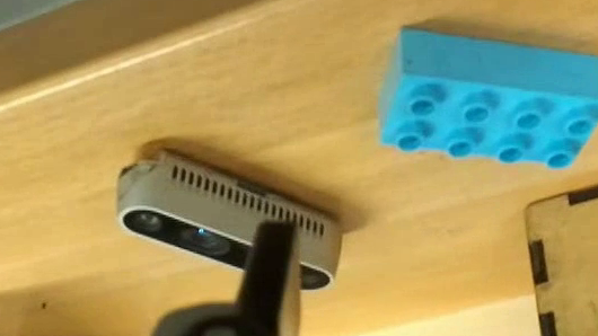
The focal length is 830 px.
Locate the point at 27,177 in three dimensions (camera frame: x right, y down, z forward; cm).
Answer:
(-9.7, 0.4, 31.1)

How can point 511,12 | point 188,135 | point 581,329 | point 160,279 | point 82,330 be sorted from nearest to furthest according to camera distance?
point 511,12 → point 581,329 → point 188,135 → point 160,279 → point 82,330

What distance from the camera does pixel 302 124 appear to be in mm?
281

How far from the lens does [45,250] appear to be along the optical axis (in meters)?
0.35

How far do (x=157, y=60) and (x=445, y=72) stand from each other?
0.09 m

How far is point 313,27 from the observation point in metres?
0.25

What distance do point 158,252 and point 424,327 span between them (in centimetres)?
13.6

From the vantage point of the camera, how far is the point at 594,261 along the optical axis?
0.914ft

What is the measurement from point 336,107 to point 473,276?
0.13m

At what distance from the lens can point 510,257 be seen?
0.34m

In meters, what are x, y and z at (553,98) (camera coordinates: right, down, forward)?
(0.074, -0.020, 0.237)

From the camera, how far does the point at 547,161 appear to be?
0.833 ft

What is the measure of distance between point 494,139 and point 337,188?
0.248 ft

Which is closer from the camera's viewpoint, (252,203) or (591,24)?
(591,24)

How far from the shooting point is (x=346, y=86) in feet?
0.87

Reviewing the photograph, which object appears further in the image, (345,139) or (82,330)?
(82,330)

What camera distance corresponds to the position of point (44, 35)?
0.949 ft

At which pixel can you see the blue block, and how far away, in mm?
(499, 98), 238 mm
